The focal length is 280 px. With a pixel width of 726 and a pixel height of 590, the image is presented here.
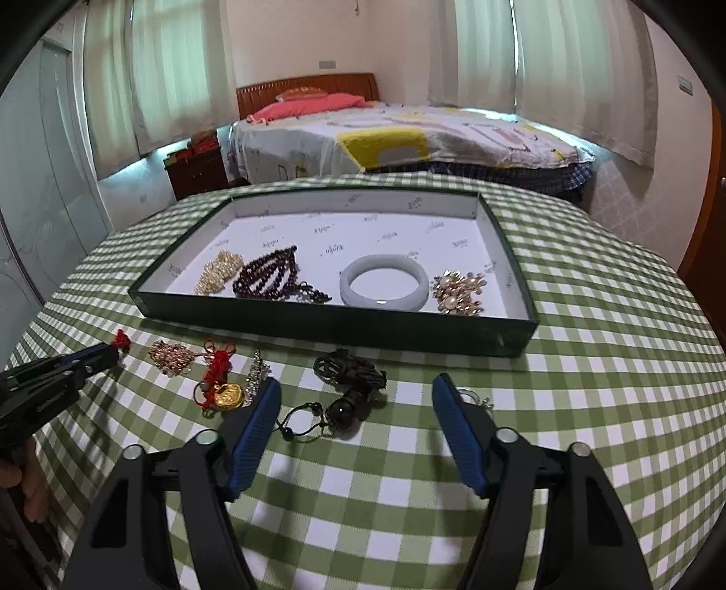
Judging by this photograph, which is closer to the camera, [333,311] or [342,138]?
[333,311]

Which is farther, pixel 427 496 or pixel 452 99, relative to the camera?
pixel 452 99

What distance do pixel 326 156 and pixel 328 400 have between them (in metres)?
0.530

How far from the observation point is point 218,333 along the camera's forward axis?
200 millimetres

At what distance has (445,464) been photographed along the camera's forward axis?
0.395 ft

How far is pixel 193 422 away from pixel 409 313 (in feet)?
0.487

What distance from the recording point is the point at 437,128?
0.580 metres

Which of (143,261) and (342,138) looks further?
(342,138)

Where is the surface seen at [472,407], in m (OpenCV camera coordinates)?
(0.041, 0.033, 0.086)

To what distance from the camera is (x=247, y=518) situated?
0.340 feet

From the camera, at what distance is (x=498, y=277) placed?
214mm

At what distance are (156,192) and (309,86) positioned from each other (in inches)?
66.81

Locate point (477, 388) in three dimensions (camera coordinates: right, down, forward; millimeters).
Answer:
(73, 46, 150)

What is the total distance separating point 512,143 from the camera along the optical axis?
74.0 cm

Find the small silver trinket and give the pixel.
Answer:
[474, 400]

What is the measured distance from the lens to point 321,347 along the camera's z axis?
0.602ft

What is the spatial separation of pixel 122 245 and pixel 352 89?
106.88 inches

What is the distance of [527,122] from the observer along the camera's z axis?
3.682 feet
